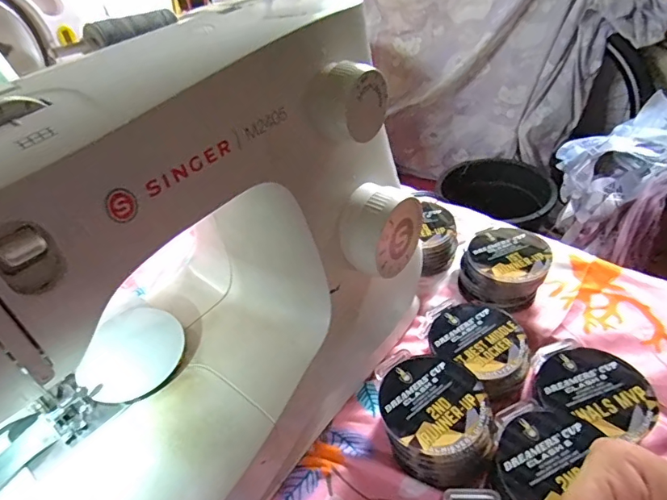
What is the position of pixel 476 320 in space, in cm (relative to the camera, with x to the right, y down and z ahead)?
(12.1, 5.9, 38.7)

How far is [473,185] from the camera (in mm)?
1385

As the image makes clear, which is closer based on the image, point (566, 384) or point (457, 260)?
point (566, 384)

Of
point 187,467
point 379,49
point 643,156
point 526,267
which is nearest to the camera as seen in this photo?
point 187,467

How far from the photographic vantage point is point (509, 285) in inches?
16.24

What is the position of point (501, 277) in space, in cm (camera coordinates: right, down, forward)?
(15.0, 2.4, 41.2)

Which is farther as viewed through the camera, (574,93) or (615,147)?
(574,93)

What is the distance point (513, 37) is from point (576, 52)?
17.5cm

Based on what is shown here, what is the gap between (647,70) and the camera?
125.6 cm

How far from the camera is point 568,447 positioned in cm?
29.1

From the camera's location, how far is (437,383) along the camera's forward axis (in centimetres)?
33.5

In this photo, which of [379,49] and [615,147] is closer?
[615,147]

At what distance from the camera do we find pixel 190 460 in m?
0.274

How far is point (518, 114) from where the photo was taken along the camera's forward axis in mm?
1412

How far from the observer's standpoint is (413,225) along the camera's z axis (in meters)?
0.336

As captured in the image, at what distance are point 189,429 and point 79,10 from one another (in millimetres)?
1608

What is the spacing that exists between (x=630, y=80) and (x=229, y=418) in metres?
1.448

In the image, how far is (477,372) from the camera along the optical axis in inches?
13.61

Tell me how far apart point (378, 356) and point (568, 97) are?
4.133 ft

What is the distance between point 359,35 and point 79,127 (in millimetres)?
200

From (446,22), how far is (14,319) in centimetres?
144.9

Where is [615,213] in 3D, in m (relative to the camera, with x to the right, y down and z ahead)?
(0.547, -0.071, 0.892)

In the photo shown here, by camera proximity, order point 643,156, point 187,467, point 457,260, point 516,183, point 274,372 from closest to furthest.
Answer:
point 187,467
point 274,372
point 457,260
point 643,156
point 516,183
